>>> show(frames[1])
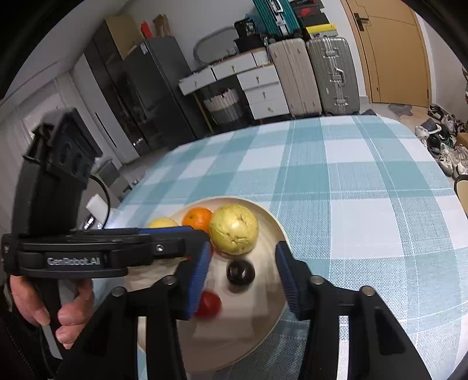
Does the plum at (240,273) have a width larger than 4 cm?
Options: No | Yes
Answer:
No
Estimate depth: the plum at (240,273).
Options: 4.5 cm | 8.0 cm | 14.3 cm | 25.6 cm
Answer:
14.3 cm
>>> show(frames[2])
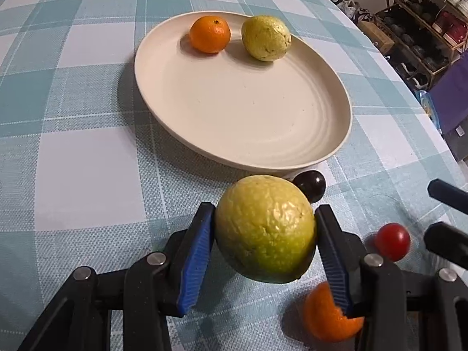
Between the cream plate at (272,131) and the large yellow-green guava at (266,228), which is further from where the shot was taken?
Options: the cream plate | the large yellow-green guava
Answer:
the cream plate
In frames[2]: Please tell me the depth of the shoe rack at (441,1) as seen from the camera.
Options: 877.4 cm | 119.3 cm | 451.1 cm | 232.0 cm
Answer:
119.3 cm
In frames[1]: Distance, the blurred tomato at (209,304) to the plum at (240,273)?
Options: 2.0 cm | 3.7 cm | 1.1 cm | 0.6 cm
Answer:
3.7 cm
